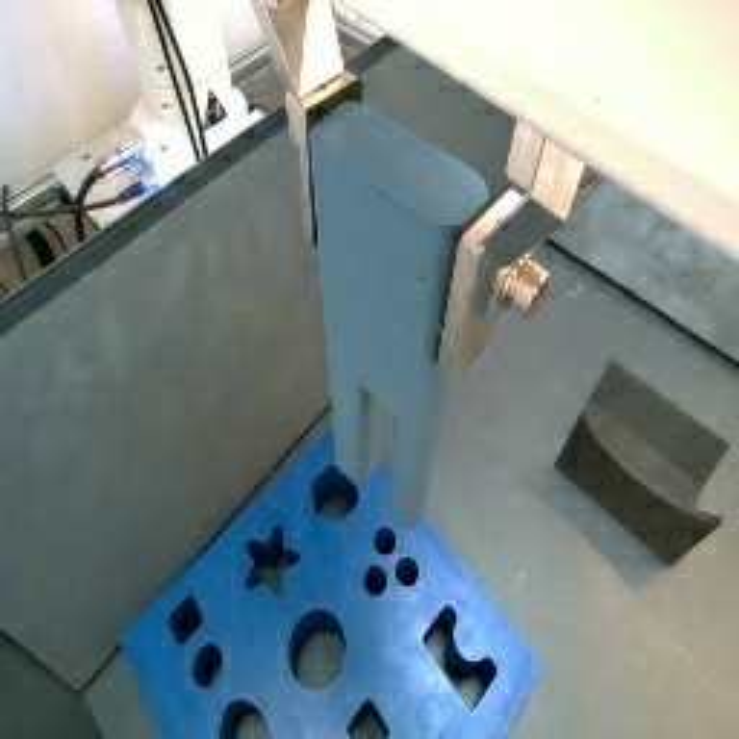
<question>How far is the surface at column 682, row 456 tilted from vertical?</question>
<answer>39 deg</answer>
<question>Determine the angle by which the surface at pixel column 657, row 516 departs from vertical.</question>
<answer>2 deg</answer>
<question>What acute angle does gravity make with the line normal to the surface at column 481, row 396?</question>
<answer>0 deg</answer>
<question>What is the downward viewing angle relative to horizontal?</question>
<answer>52 deg</answer>
